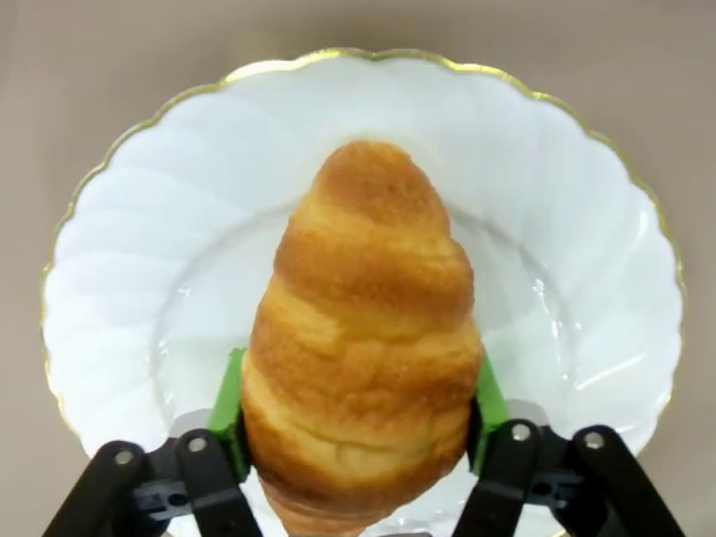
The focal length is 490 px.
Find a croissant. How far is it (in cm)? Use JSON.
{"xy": [363, 361], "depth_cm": 9.9}
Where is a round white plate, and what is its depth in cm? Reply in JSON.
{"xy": [159, 271], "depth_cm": 13.4}
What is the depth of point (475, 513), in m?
0.08
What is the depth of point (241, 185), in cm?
12.3
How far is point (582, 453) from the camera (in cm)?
8.8
